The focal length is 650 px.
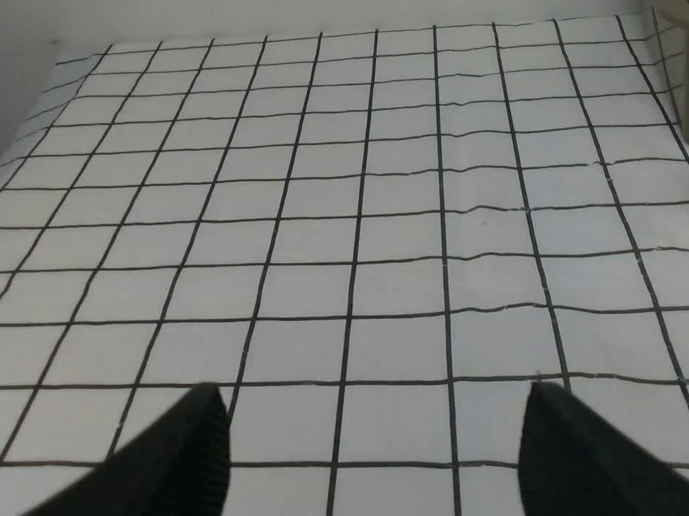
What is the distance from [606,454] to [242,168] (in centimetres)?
36.2

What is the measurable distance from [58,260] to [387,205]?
0.19 m

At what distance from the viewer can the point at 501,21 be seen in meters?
0.54

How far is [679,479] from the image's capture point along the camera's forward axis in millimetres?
83

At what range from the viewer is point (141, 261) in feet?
1.20

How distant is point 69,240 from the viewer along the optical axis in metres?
0.39

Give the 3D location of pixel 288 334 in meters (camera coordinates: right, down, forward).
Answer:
(-0.027, 0.037, 0.314)

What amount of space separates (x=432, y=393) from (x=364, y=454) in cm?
4.0

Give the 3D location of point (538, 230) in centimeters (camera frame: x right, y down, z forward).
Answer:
(10.5, -1.5, 34.8)

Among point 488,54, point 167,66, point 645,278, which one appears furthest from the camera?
point 167,66

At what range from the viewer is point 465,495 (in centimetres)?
24.3

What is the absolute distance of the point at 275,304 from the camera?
1.080 feet

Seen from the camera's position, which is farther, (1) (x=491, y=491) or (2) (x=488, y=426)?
(2) (x=488, y=426)

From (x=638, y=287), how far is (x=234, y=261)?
0.683ft

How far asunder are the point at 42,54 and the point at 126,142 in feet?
0.72

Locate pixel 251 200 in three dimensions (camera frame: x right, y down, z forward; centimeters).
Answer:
(-5.7, -3.5, 39.7)

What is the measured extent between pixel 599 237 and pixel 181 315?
0.722ft

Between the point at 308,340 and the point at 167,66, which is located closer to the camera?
the point at 308,340

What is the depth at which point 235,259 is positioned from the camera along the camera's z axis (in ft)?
1.18

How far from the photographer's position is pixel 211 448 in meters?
0.10

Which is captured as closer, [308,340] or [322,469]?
[322,469]

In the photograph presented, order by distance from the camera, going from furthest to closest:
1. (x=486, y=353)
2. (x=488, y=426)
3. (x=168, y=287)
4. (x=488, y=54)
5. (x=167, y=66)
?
(x=167, y=66), (x=488, y=54), (x=168, y=287), (x=486, y=353), (x=488, y=426)

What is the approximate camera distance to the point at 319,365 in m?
0.30
